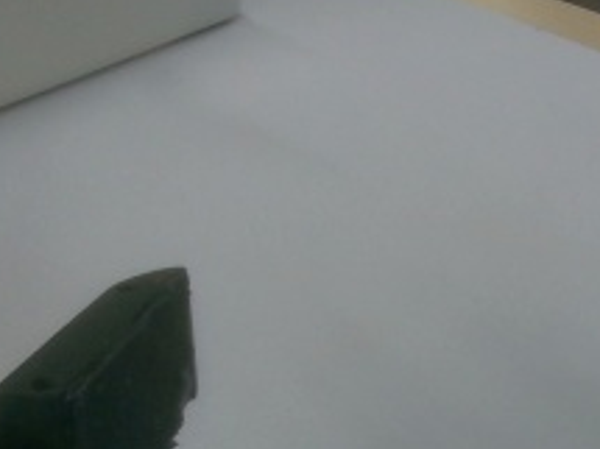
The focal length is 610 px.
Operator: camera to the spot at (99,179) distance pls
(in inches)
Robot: 12.4
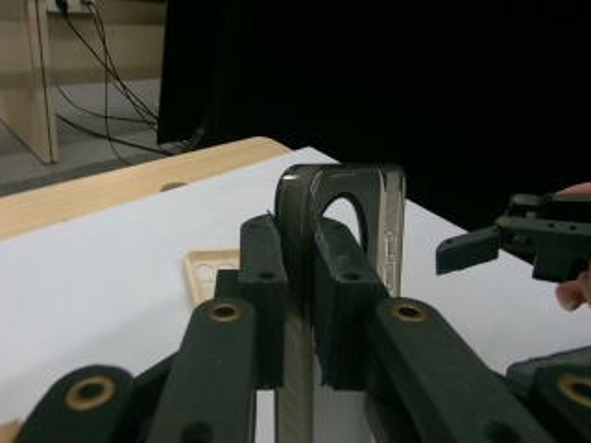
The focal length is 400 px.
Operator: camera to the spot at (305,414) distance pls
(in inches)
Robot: 4.3
